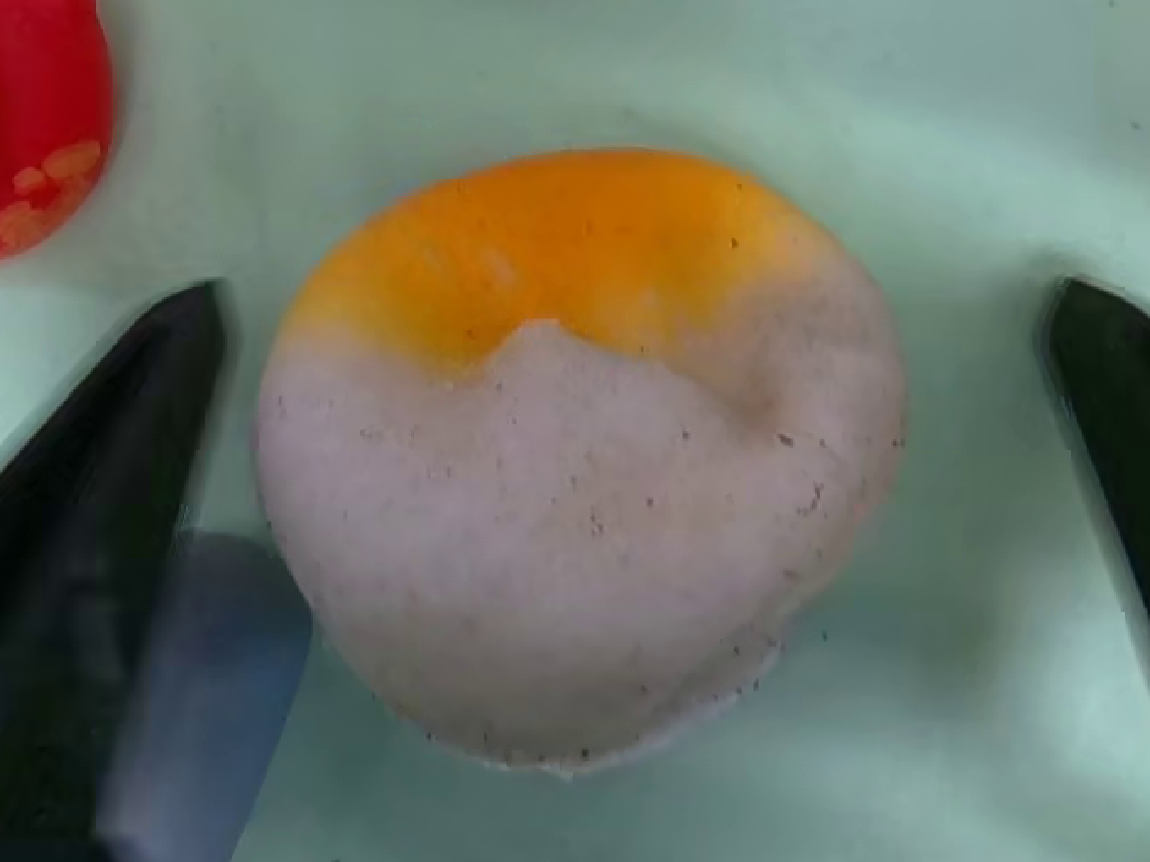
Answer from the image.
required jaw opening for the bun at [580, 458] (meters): 0.058
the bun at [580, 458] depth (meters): 0.096
